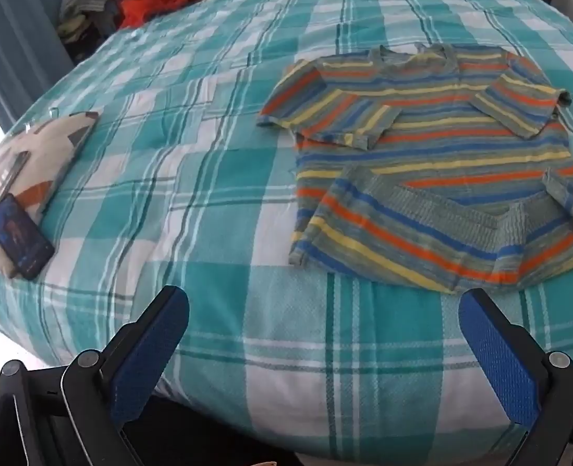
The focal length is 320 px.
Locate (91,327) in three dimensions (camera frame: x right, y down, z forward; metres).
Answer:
(-0.236, 0.119, 0.323)

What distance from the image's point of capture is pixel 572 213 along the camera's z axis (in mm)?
239

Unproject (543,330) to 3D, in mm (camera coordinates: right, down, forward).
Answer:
(222, 95, 208)

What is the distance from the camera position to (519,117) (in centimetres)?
33.7

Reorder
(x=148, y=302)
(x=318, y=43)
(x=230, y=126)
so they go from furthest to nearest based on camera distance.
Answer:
(x=318, y=43)
(x=230, y=126)
(x=148, y=302)

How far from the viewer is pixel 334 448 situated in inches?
9.86

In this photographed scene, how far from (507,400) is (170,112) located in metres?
0.575

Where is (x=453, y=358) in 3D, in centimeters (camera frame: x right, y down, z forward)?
(13.5, 10.8, 22.6)

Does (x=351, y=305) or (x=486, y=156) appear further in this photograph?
(x=486, y=156)

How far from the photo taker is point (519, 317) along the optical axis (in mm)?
221

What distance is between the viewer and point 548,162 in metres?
0.291

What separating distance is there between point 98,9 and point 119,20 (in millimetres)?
183

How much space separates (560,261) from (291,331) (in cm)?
27.0

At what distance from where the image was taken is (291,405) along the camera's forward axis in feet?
0.852

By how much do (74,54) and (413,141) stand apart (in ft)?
7.003

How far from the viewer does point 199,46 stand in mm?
704

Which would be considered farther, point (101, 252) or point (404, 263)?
point (101, 252)

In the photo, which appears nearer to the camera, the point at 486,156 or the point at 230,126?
the point at 486,156

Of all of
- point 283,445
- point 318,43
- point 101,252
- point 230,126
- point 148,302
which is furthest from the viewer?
point 318,43

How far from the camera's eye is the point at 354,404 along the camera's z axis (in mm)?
244

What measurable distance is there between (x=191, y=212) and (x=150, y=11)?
47.51 inches

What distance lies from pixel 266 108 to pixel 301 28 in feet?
1.153

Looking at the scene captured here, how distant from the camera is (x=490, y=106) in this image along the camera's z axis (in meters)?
0.353
